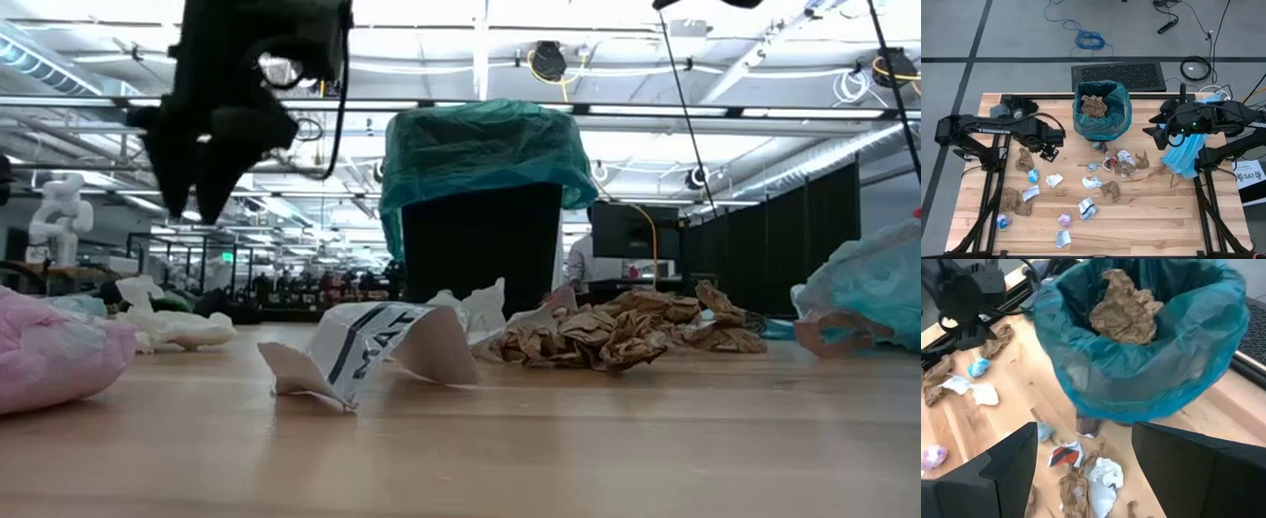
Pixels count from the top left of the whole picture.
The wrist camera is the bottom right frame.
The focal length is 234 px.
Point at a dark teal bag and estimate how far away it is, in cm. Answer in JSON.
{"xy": [1148, 367], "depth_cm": 22.7}
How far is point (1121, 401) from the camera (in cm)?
25.6
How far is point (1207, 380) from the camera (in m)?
0.27
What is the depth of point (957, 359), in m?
0.67
